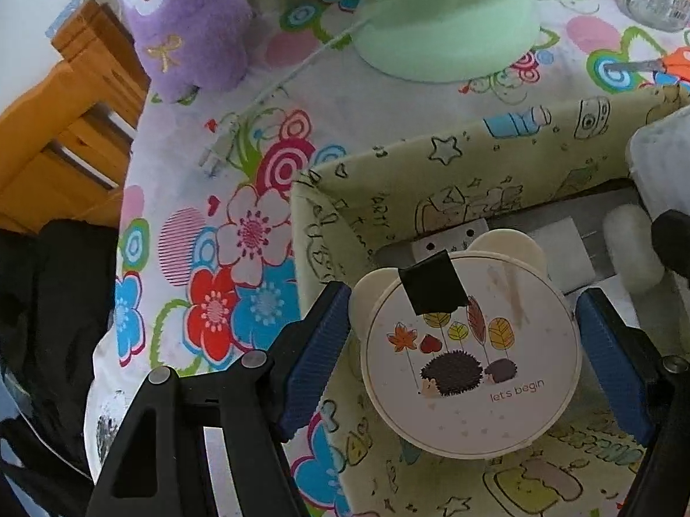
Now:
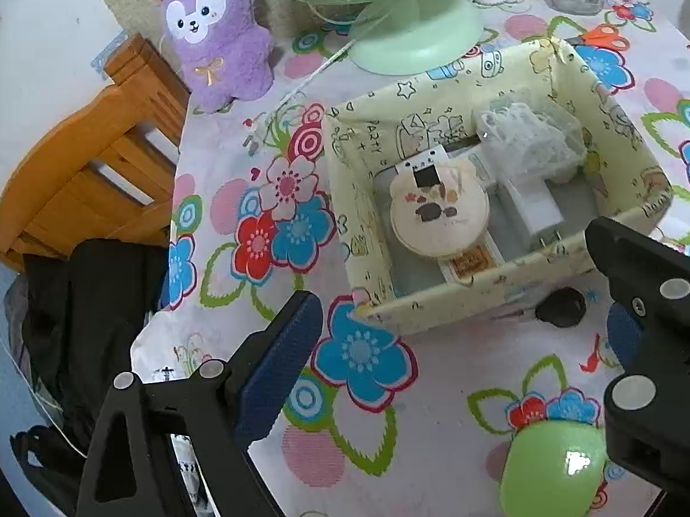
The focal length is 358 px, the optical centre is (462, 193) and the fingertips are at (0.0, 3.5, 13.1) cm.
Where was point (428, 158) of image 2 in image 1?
[463, 242]
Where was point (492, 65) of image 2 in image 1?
[594, 122]
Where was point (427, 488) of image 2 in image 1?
out of view
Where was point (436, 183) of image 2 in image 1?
[460, 302]
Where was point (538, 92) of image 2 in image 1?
[647, 166]
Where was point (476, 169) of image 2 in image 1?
[547, 259]
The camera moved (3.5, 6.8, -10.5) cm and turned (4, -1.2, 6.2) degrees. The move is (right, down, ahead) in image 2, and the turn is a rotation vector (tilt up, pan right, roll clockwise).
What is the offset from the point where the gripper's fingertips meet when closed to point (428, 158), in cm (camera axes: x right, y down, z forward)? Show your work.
Match in image 1: (463, 242)
Lens distortion: small
Without the rotation = (463, 242) rotated by (-4, 1.2, -6.2) degrees = (477, 267)
Parallax in y = 267 - 158 = 109 px
Pixels from centre = 267 - 193 = 74 px
Depth = (focal length * move down - pixels from centre * move ahead) / parallax = (358 * 6.8 - 74 * (-10.5)) / 109 = (2434.4 - (-777)) / 109 = 3211.4 / 109 = 29.5 cm
Right of the camera = (x - centre x) * depth / focal length = (428 - 462) * 29.5 / 358 = -2.8 cm
Down from the camera = (y - centre y) * depth / focal length = (158 - 193) * 29.5 / 358 = -2.9 cm
From the fingertips = (right, down, depth) - fingertips = (-2.8, -2.9, 29.5) - (0.0, 3.5, 13.1) = (-2.8, -6.4, 16.4) cm
If I closed now, would that point be between the fingertips? no
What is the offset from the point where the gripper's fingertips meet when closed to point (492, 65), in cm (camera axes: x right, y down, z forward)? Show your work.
Match in image 1: (594, 122)
Lens distortion: small
Without the rotation = (594, 122) rotated by (-4, 1.2, -6.2) degrees = (594, 133)
Parallax in x = 594 - 492 = 102 px
Pixels from centre = 594 - 462 = 132 px
Depth = (focal length * move right - pixels from centre * move ahead) / parallax = (358 * 3.5 - 132 * (-10.5)) / 102 = (1253 - (-1386)) / 102 = 2639 / 102 = 25.9 cm
Right of the camera ≈ 2.3 cm
Down from the camera ≈ -9.8 cm
From the fingertips = (right, down, depth) - fingertips = (2.3, -9.8, 25.9) - (0.0, 3.5, 13.1) = (2.3, -13.3, 12.8) cm
If I closed now, would that point be between the fingertips? no
